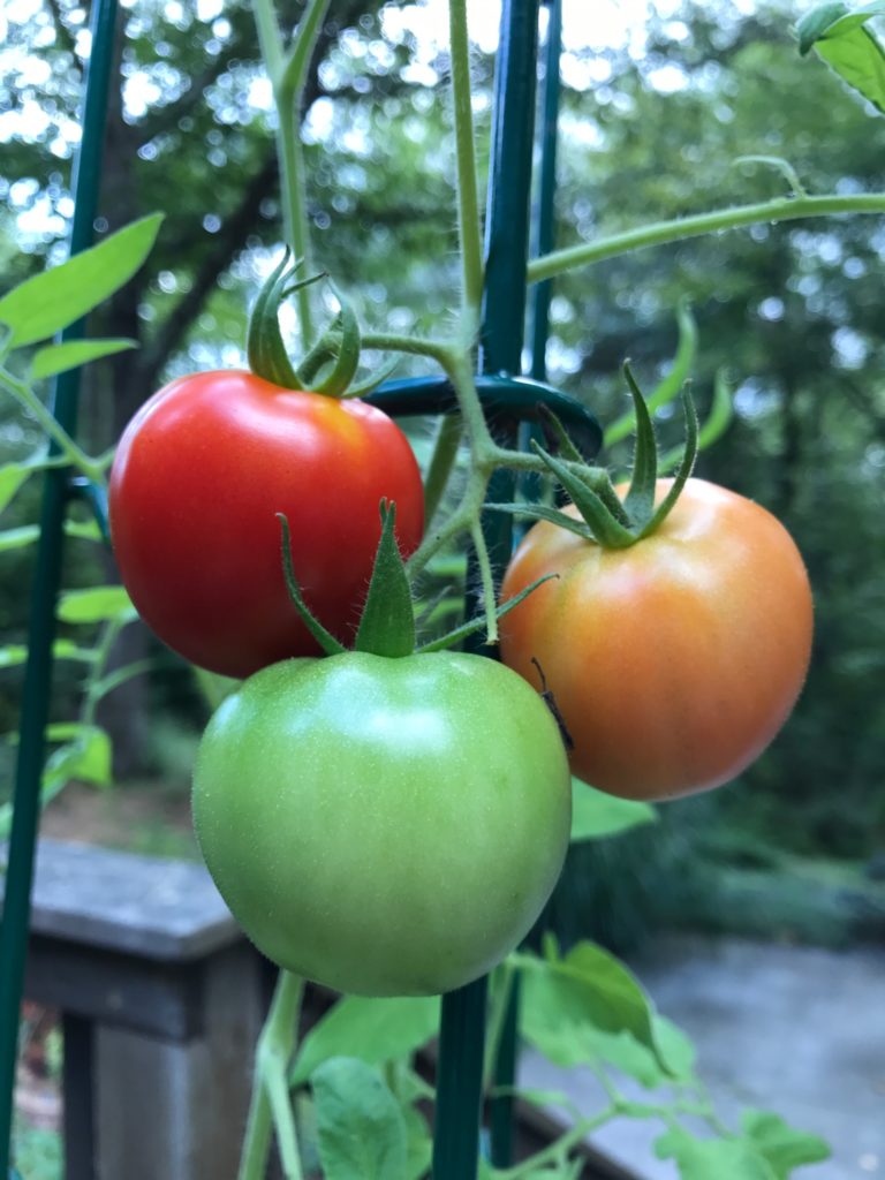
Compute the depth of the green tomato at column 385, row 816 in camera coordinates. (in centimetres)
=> 22.9 centimetres
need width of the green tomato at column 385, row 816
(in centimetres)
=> 6.4 centimetres
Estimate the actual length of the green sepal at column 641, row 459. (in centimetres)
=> 3.5 centimetres
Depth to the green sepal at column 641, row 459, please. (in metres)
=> 0.283 metres
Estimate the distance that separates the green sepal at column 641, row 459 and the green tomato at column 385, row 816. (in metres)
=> 0.099 metres
